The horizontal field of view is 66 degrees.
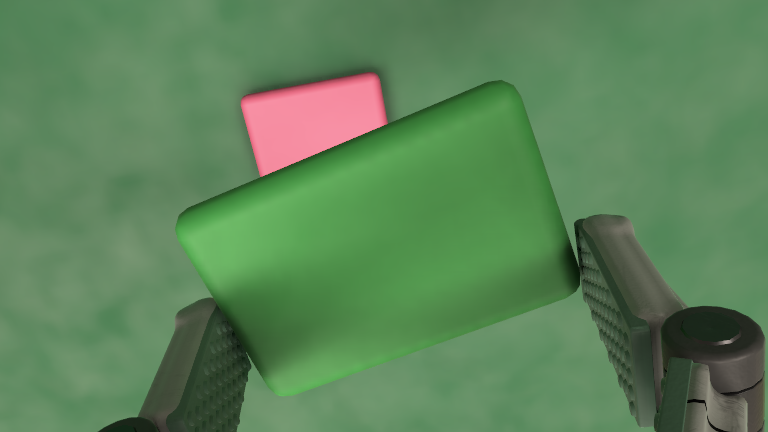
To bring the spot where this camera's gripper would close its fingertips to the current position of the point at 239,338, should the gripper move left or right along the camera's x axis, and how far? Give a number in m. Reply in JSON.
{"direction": "left", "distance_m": 0.044}

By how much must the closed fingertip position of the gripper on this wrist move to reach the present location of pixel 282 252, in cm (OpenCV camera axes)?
(-3.0, -1.6, -1.2)

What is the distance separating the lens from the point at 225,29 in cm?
36.7

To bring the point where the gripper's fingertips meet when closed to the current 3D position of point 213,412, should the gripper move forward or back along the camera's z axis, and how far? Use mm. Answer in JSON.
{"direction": "back", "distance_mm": 23}

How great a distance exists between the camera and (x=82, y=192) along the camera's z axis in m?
0.407

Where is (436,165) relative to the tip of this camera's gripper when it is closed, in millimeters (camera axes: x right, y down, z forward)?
(7, -36, -20)

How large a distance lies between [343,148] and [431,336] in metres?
0.054

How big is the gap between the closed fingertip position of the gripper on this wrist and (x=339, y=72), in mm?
252

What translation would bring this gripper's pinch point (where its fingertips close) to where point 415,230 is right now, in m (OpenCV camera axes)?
(0.002, -0.021, -0.014)

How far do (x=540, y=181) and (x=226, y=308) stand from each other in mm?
84

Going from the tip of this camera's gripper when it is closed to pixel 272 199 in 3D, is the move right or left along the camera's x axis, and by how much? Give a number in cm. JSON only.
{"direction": "left", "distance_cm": 3.2}

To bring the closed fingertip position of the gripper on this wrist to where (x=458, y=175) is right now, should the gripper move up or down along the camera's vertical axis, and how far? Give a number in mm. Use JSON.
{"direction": "up", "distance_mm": 34}

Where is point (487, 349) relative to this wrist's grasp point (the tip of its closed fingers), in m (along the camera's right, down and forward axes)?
(0.074, 0.078, 0.302)

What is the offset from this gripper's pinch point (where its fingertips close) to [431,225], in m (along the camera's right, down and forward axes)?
(0.006, -0.022, -0.014)

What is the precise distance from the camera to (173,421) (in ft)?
0.384

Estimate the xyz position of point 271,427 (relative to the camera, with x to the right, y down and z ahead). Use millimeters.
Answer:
(-92, 172, 486)

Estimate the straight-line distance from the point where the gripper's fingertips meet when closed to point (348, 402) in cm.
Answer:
34.5

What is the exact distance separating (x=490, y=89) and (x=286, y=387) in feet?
0.307

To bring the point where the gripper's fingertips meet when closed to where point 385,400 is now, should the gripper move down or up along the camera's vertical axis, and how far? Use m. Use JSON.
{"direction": "down", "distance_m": 0.123}

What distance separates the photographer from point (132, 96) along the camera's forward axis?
0.382m
